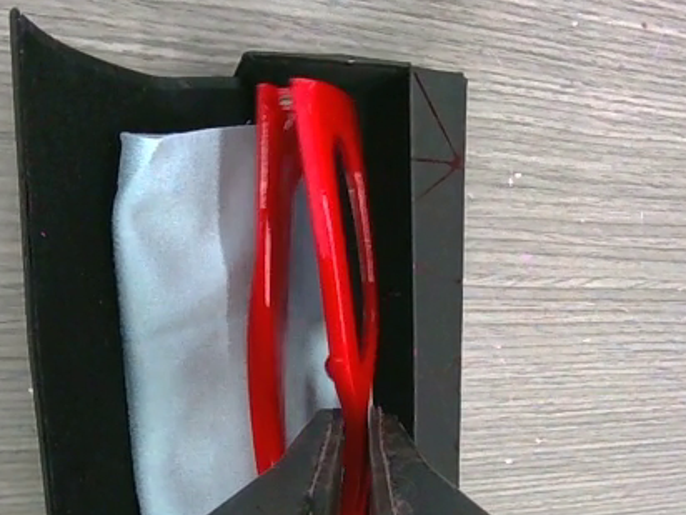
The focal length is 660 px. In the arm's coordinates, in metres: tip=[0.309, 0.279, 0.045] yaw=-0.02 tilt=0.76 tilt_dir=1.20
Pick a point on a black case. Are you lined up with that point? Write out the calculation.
Black case: pixel (75, 100)
Where the gripper would land, going straight down: (319, 395)
Offset right in the picture ≈ -0.054 m
Offset up in the picture ≈ 0.069 m
Picture right, in the arm's axes = (cos(yaw), sin(yaw)) = (cos(-0.02), sin(-0.02)) = (1.000, -0.020)
Picture up, in the arm's axes = (-sin(yaw), cos(yaw)) = (0.020, 1.000)
Move = offset right * picture right + offset up * picture up = -0.054 * (1.000, -0.020) + 0.069 * (0.020, 1.000) = (-0.053, 0.070) m
Target = tip + move = (0.309, 0.279) + (-0.053, 0.070) = (0.256, 0.349) m
Length of the move = sqrt((-0.053)^2 + 0.070^2) = 0.088 m
Lined up (within 0.02 m)? 0.088 >= 0.02, so no
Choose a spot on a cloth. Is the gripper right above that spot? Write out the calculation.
Cloth: pixel (185, 184)
Where the gripper would land, going straight down: (319, 395)
Offset right in the picture ≈ -0.035 m
Offset up in the picture ≈ 0.054 m
Picture right, in the arm's axes = (cos(yaw), sin(yaw)) = (cos(-0.02), sin(-0.02)) = (1.000, -0.020)
Picture up, in the arm's axes = (-sin(yaw), cos(yaw)) = (0.020, 1.000)
Move = offset right * picture right + offset up * picture up = -0.035 * (1.000, -0.020) + 0.054 * (0.020, 1.000) = (-0.034, 0.055) m
Target = tip + move = (0.309, 0.279) + (-0.034, 0.055) = (0.275, 0.334) m
Length of the move = sqrt((-0.034)^2 + 0.055^2) = 0.065 m
Lined up (within 0.02 m)? 0.065 >= 0.02, so no
